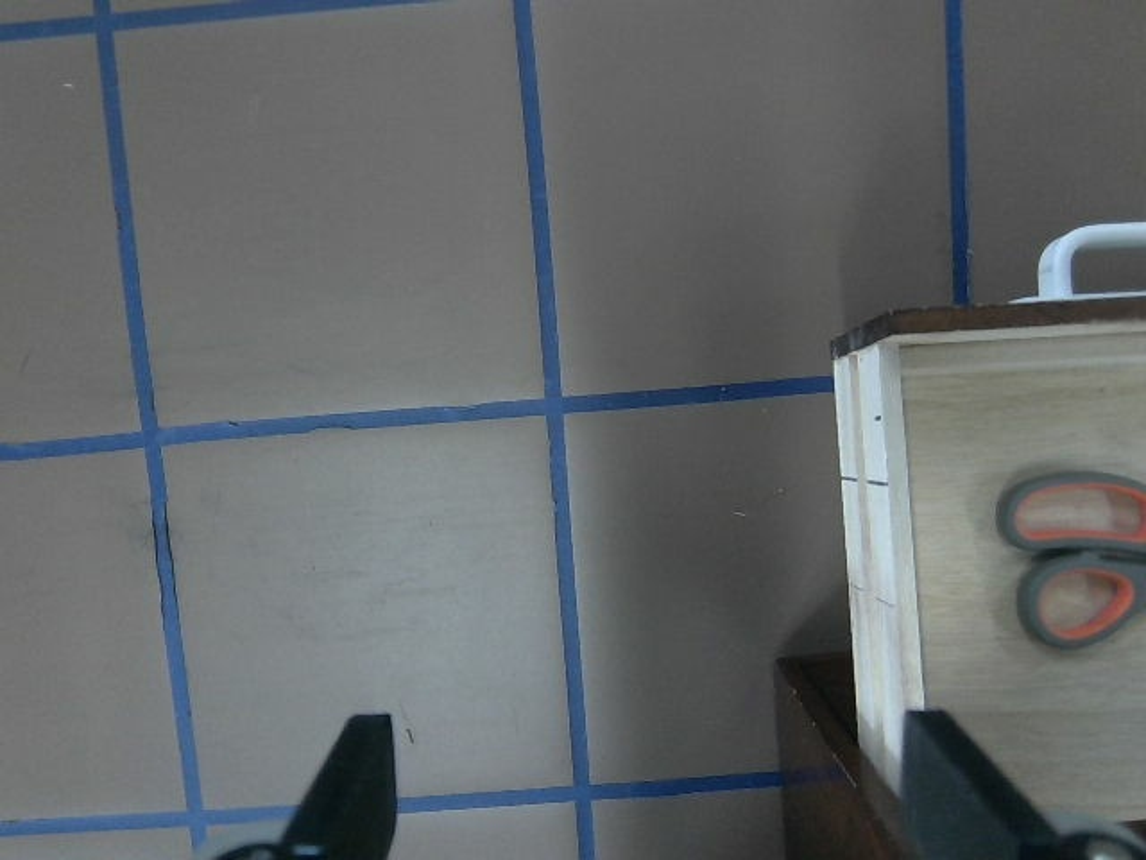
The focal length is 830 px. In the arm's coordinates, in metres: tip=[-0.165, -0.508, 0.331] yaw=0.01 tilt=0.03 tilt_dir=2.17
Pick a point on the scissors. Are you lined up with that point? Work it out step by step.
Scissors: pixel (1077, 518)
Going straight down, the gripper lands at: (608, 484)
Error right in the image ≈ 0.210 m
Error up in the image ≈ -0.001 m
Image right, in the arm's axes = (cos(yaw), sin(yaw)) = (cos(0.01), sin(0.01)) = (1.000, 0.010)
Image up, in the arm's axes = (-sin(yaw), cos(yaw)) = (-0.010, 1.000)
Move = error right * image right + error up * image up = 0.210 * (1.000, 0.010) + (-0.001) * (-0.010, 1.000) = (0.210, 0.001) m
New position = tip + move = (-0.165, -0.508) + (0.210, 0.001) = (0.045, -0.507) m
Distance to move = sqrt(0.210^2 + 0.001^2) = 0.210 m
Lined up (within 0.02 m)? 0.210 >= 0.02, so no
